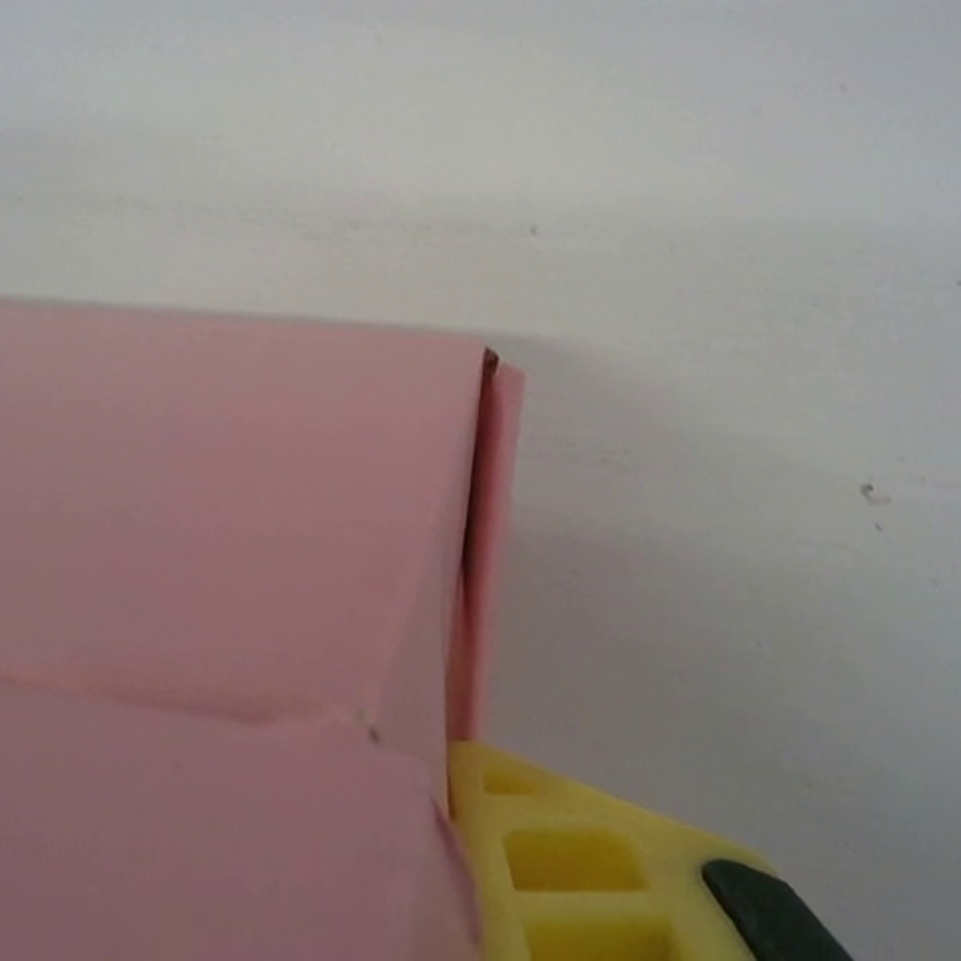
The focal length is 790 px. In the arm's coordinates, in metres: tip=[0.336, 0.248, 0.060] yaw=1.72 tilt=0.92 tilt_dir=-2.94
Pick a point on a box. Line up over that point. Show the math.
Box: pixel (119, 499)
Spot straight below the gripper: (449, 806)
Gap right in the image ≈ -0.067 m
Gap up in the image ≈ 0.059 m
Image right, in the arm's axes = (cos(yaw), sin(yaw)) = (cos(1.72), sin(1.72)) = (-0.149, 0.989)
Image up, in the arm's axes = (-sin(yaw), cos(yaw)) = (-0.989, -0.149)
Move = gap right × image right + gap up × image up = -0.067 × (-0.149, 0.989) + 0.059 × (-0.989, -0.149) = (-0.048, -0.075) m
Goal = tip + move = (0.336, 0.248) + (-0.048, -0.075) = (0.288, 0.173) m
Distance to move = √((-0.048)² + (-0.075)²) = 0.089 m
Lined up before the move (within 0.02 m)? 0.089 ≥ 0.02, so no
